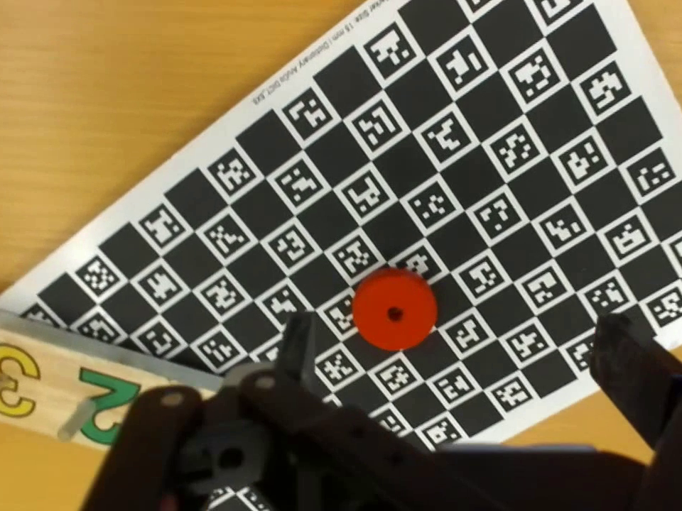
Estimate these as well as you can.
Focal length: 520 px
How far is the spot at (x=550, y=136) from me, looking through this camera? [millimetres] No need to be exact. 205
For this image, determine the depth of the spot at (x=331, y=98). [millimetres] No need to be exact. 206
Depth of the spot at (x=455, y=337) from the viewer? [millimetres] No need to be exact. 238
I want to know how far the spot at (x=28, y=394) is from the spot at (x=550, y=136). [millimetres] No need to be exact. 257
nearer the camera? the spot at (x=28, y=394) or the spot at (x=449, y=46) spot at (x=449, y=46)
